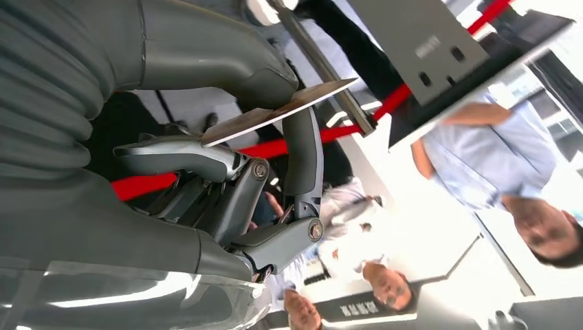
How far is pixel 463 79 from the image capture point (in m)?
0.817

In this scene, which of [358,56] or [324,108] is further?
[324,108]

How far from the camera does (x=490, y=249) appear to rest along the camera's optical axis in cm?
338.6

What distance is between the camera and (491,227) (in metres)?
3.396

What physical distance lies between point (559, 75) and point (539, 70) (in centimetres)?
15.9

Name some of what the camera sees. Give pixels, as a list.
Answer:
- thin card (275, 113)

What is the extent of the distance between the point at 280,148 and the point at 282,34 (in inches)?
49.70

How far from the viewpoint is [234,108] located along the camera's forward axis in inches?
96.10

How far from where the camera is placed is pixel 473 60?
802mm

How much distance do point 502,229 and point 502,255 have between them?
28.8 cm

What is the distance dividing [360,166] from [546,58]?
184.8cm

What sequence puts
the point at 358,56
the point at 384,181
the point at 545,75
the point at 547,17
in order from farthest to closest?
the point at 384,181, the point at 545,75, the point at 358,56, the point at 547,17

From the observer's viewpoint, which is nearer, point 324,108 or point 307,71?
point 307,71

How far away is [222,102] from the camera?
227.7 centimetres

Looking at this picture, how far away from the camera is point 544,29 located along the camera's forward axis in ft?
2.415

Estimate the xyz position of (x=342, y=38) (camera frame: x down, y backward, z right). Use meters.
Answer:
(-0.708, -1.598, 0.275)

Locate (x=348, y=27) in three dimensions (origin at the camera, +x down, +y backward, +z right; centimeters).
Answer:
(-76.5, -159.1, 30.8)

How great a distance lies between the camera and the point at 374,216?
1.585 m
